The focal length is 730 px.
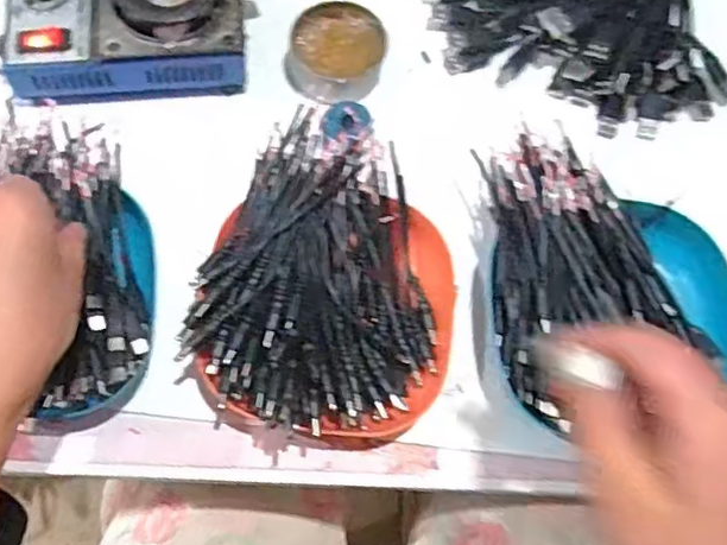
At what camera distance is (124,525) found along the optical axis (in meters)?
0.486

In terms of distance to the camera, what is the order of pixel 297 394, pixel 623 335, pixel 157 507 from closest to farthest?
pixel 623 335 < pixel 297 394 < pixel 157 507

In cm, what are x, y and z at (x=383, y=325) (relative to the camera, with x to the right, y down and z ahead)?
(1.0, 2.9, 40.5)

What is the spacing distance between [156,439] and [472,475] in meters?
0.174

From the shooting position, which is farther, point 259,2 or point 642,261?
point 259,2

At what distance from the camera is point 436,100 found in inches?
19.31

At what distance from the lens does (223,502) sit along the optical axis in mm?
459

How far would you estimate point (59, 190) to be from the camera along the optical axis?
1.292 feet

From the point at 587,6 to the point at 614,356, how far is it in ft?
0.931

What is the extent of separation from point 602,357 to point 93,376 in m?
0.241

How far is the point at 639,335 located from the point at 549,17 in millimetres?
257

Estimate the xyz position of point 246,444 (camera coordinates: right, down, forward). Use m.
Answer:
(-0.065, 0.095, 0.398)

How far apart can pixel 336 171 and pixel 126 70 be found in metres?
0.148

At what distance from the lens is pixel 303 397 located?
36.4cm

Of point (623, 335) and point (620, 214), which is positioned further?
point (620, 214)

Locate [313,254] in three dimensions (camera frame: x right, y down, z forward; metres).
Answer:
(-0.028, -0.010, 0.397)

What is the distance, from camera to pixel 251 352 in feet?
1.207

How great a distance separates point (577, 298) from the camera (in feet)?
1.296

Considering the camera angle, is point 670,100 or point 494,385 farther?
point 670,100

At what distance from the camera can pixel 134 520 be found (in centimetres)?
47.6

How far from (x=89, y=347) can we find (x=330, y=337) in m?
0.125

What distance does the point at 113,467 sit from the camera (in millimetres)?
388

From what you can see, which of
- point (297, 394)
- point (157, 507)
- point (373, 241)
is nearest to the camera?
point (297, 394)
